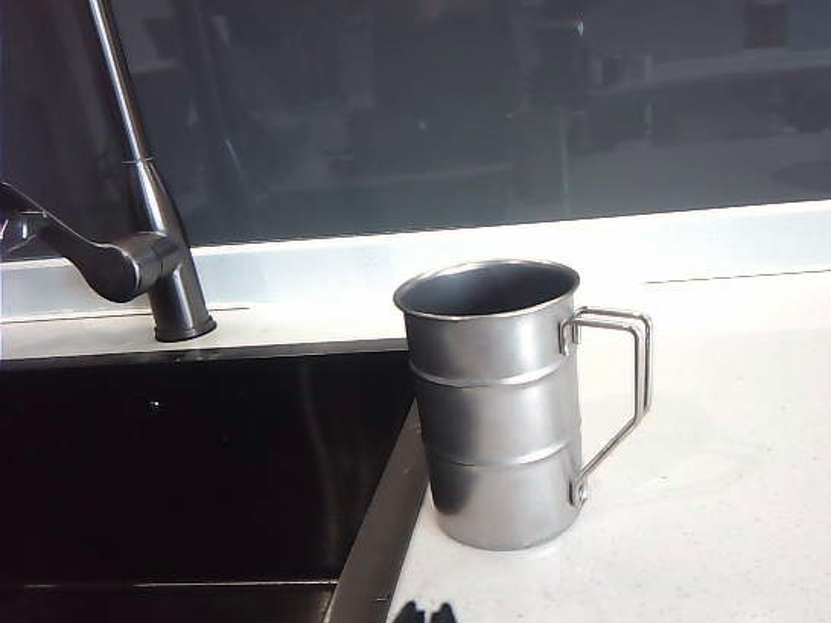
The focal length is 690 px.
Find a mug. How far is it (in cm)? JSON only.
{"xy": [501, 398], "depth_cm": 25.9}
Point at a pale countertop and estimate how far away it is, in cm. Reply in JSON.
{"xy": [763, 501], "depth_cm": 30.7}
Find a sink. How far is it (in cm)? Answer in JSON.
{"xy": [200, 488], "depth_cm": 55.4}
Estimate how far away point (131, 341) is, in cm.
58.3
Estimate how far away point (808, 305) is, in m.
0.520
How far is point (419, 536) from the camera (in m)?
0.305
